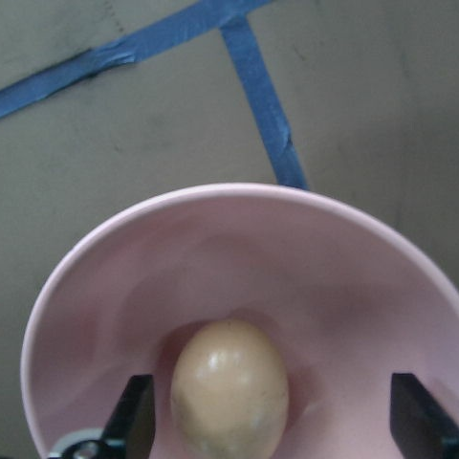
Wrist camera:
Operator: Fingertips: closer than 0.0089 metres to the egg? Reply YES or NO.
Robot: NO.
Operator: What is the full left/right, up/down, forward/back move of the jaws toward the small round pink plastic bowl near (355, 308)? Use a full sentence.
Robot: For the jaws to reach the small round pink plastic bowl, they need to travel 0.03 metres to the right, 0.03 metres up and 0.00 metres forward.
